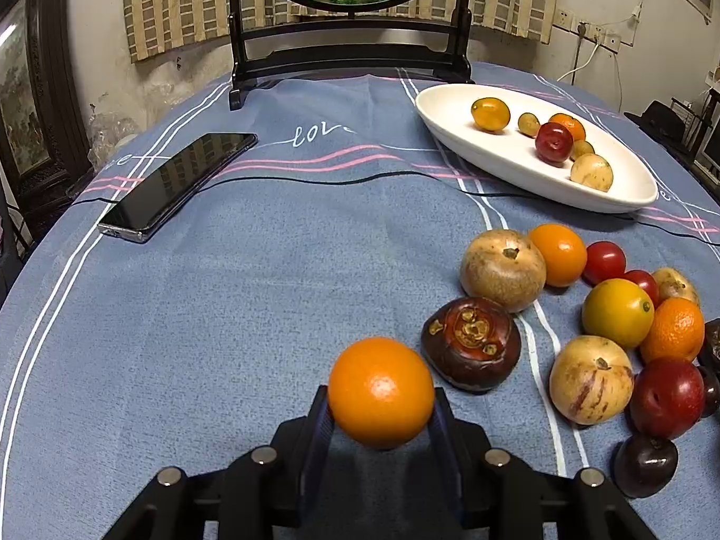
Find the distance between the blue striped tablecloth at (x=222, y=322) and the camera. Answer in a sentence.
In this image, the depth of the blue striped tablecloth at (x=222, y=322) is roughly 5.7 in.
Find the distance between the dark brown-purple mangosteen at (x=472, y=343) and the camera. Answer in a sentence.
In this image, the depth of the dark brown-purple mangosteen at (x=472, y=343) is roughly 4.9 in.
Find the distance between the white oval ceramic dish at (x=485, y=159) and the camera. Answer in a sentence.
In this image, the depth of the white oval ceramic dish at (x=485, y=159) is roughly 7.9 in.
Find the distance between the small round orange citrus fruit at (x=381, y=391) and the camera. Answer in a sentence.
In this image, the depth of the small round orange citrus fruit at (x=381, y=391) is roughly 3.8 in.
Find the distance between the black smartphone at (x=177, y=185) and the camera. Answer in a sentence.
In this image, the depth of the black smartphone at (x=177, y=185) is roughly 8.2 in.
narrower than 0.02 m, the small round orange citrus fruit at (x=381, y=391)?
No.
